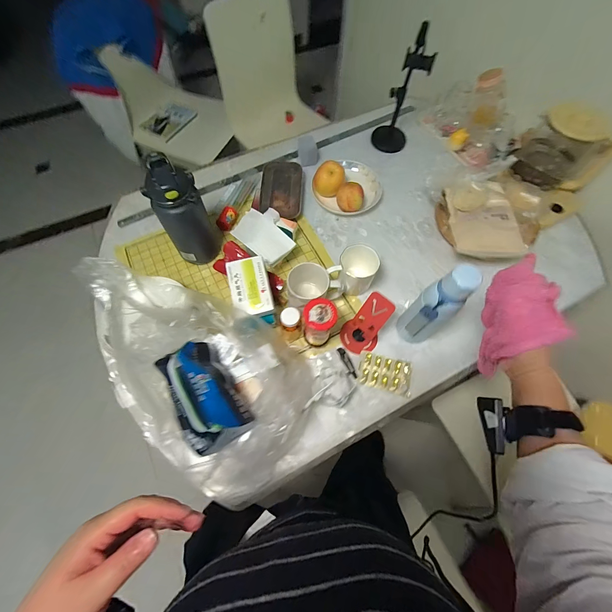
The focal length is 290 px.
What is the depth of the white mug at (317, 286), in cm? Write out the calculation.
Endpoints: (286, 285), (341, 285)
Real size ~ 12.9 cm
Size in the image = 341 - 286 = 55 px
Depth = focal length * real size / size in the image = 290 * 12.9 / 55 = 68.0 cm
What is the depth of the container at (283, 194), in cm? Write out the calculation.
Endpoints: (284, 160), (284, 218)
Real size ~ 16.5 cm
Size in the image = 218 - 160 = 58 px
Depth = focal length * real size / size in the image = 290 * 16.5 / 58 = 82.5 cm
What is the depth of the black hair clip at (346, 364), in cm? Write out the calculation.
Endpoints: (339, 347), (356, 378)
Real size ~ 7.9 cm
Size in the image = sqrt((356 - 339)**2 + (378 - 347)**2) = 35 px
Depth = focal length * real size / size in the image = 290 * 7.9 / 35 = 65.5 cm
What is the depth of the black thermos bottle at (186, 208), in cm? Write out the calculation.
Endpoints: (149, 154), (213, 260)
Real size ~ 28.0 cm
Size in the image = sqrt((213 - 149)**2 + (260 - 154)**2) = 124 px
Depth = focal length * real size / size in the image = 290 * 28.0 / 124 = 65.5 cm
